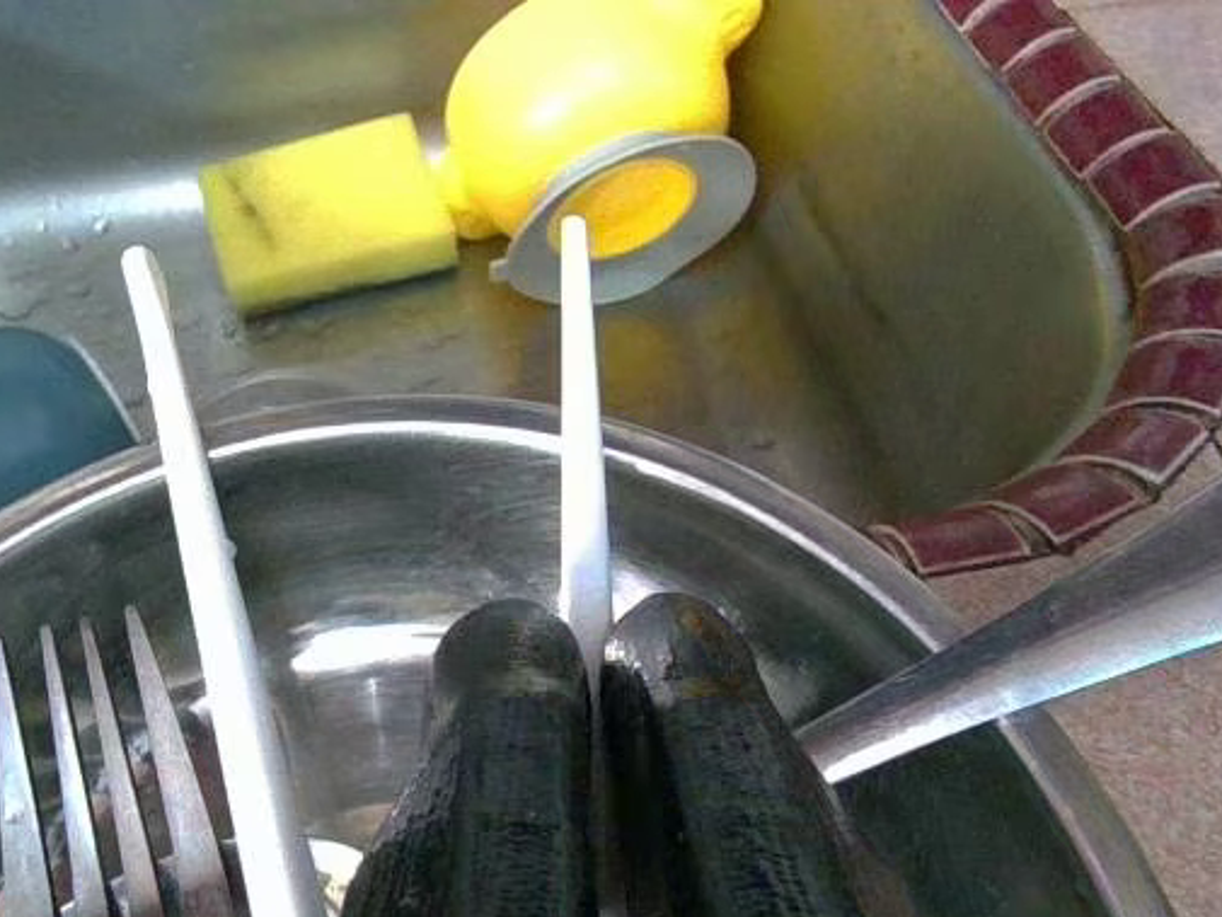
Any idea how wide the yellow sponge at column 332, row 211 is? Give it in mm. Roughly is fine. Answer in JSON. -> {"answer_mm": 89}
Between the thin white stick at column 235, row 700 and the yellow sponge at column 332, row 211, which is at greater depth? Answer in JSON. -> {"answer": "yellow sponge"}
